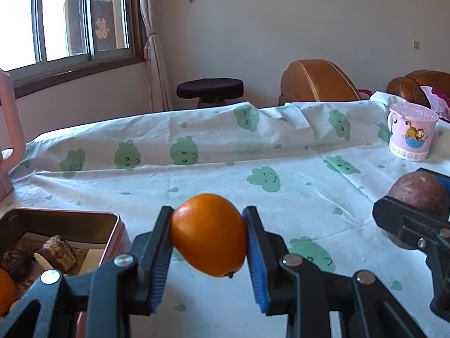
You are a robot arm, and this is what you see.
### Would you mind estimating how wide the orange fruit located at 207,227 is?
3.1 cm.

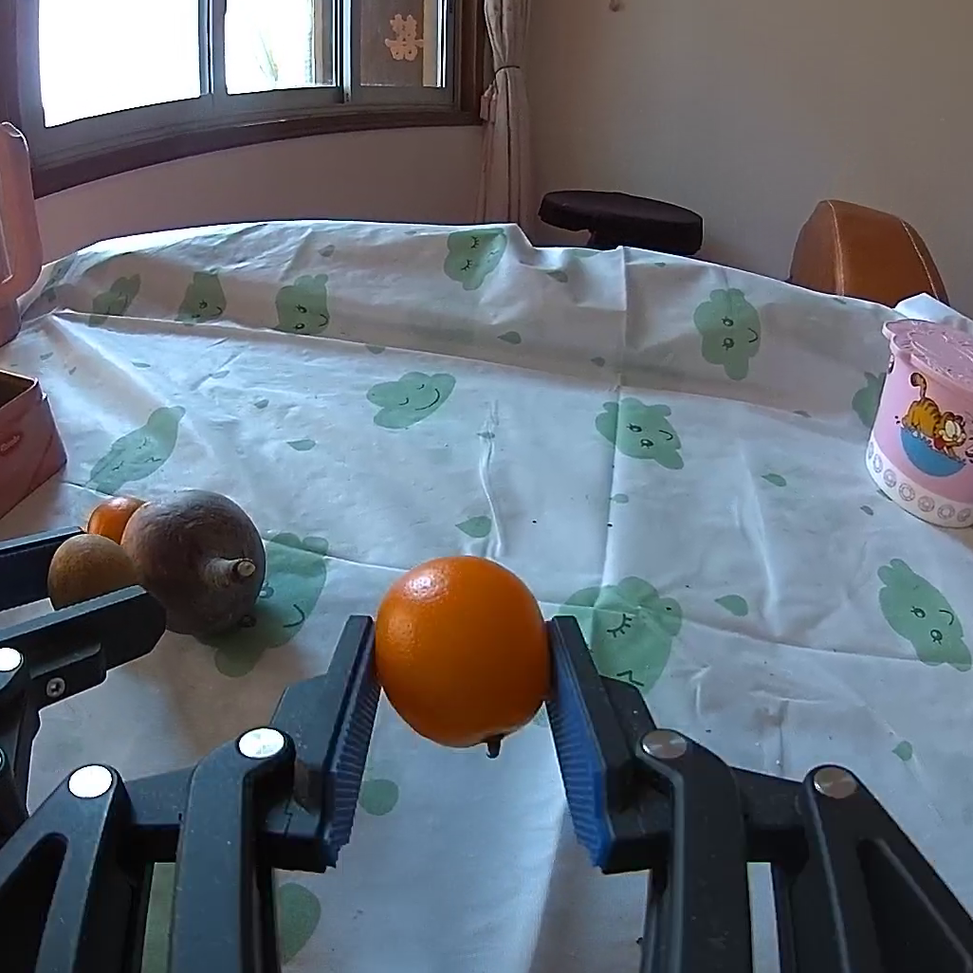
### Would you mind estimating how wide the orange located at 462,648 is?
3.3 cm.

